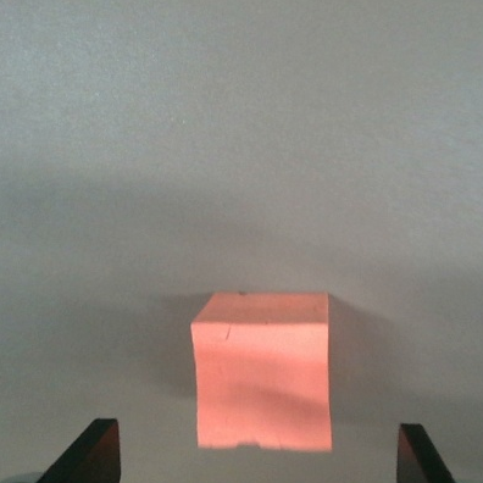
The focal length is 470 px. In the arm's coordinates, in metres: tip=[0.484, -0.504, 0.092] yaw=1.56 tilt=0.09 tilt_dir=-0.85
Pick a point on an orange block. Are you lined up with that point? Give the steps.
Orange block: pixel (259, 344)
Going straight down, the gripper lands at: (272, 397)
Error right in the picture ≈ -0.005 m
Error up in the picture ≈ 0.024 m
Picture right, in the arm's axes = (cos(yaw), sin(yaw)) = (cos(1.56), sin(1.56)) = (0.011, 1.000)
Picture up, in the arm's axes = (-sin(yaw), cos(yaw)) = (-1.000, 0.011)
Move = error right × picture right + error up × picture up = -0.005 × (0.011, 1.000) + 0.024 × (-1.000, 0.011) = (-0.024, -0.005) m
Goal = tip + move = (0.484, -0.504) + (-0.024, -0.005) = (0.460, -0.509) m
Length of the move = √((-0.024)² + (-0.005)²) = 0.025 m
Lined up (within 0.02 m)? 0.025 ≥ 0.02, so no
